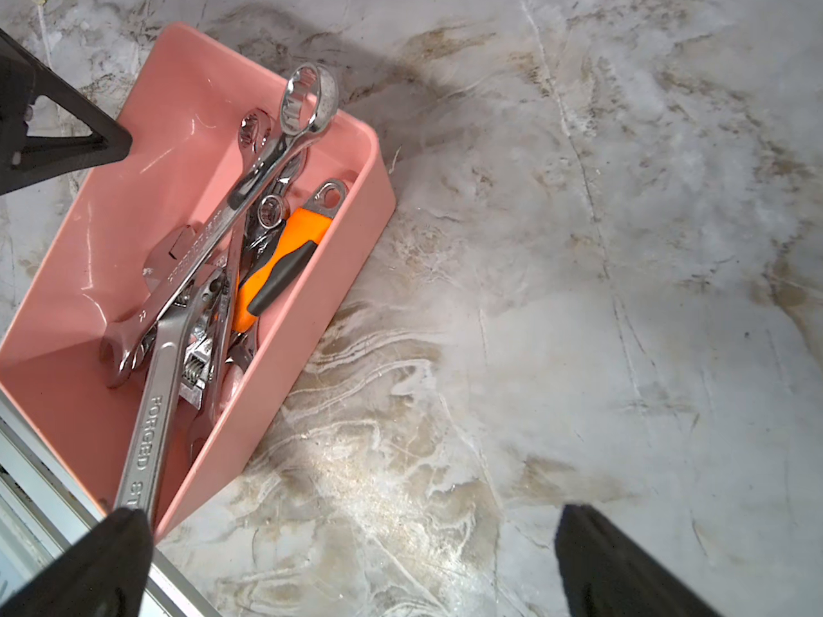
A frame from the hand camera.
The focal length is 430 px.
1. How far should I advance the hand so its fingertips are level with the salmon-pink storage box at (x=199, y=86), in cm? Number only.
23.9
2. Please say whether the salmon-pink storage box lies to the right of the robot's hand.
No
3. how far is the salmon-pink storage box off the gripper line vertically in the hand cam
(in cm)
up: 6.8
